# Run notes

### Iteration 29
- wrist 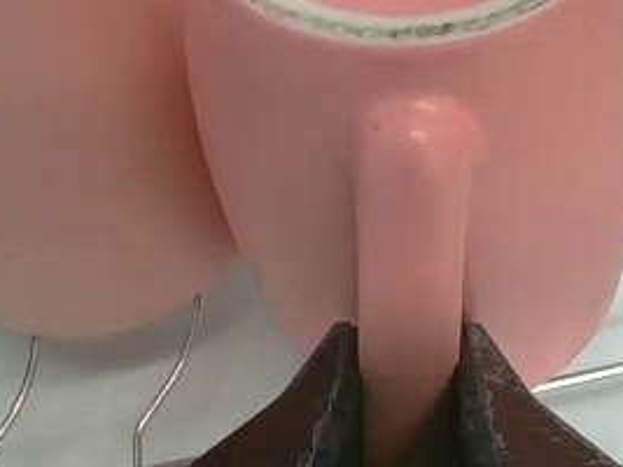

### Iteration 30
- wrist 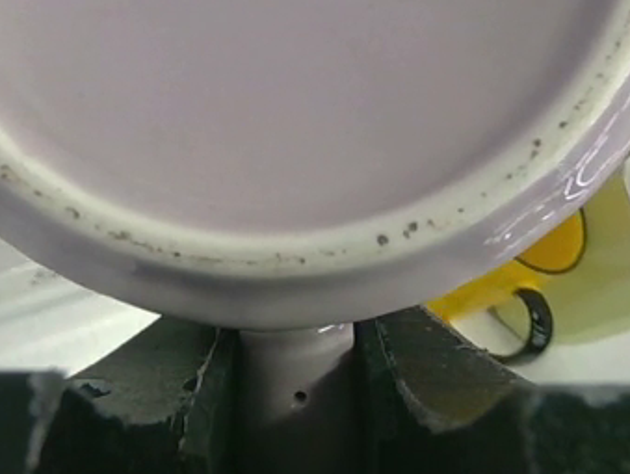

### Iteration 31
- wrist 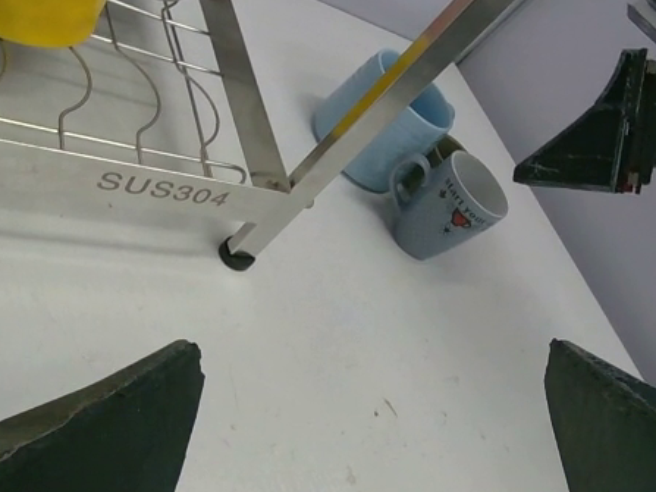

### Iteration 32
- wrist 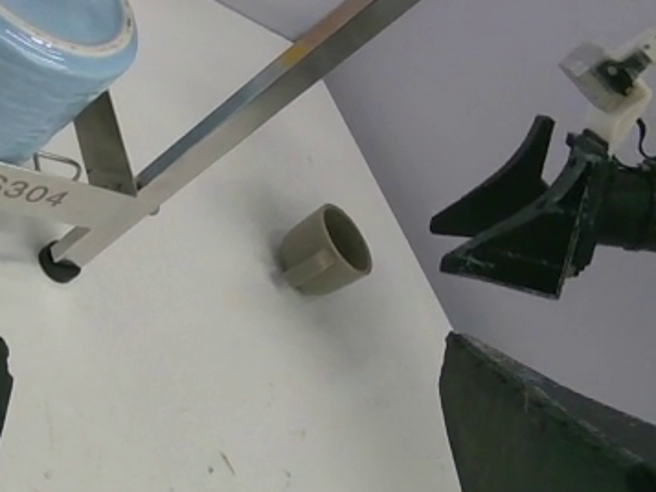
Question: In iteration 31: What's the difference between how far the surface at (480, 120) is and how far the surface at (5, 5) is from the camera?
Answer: ~55.3 cm

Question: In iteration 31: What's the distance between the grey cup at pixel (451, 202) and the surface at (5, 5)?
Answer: ~31.4 cm

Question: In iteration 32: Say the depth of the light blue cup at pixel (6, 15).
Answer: ~22.8 cm

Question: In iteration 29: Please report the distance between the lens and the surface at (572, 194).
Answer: ~13.1 cm

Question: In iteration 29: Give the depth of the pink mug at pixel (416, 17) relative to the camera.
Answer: ~11.2 cm

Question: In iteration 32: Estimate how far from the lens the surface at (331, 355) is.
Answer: ~58.1 cm

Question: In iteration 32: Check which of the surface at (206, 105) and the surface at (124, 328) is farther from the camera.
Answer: the surface at (206, 105)

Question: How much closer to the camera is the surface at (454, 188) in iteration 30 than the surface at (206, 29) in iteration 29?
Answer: 4.9 cm

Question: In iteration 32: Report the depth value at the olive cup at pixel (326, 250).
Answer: ~55.4 cm

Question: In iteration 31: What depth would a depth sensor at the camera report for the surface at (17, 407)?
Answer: ~25.1 cm

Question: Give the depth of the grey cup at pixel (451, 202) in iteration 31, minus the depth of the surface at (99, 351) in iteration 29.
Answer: 19.9 cm

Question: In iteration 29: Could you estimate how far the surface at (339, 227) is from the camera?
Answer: ~13.7 cm

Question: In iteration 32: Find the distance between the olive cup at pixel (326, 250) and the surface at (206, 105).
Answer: ~18.0 cm

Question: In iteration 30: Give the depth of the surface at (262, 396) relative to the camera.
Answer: ~10.0 cm

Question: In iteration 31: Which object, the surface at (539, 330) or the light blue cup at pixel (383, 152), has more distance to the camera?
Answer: the surface at (539, 330)

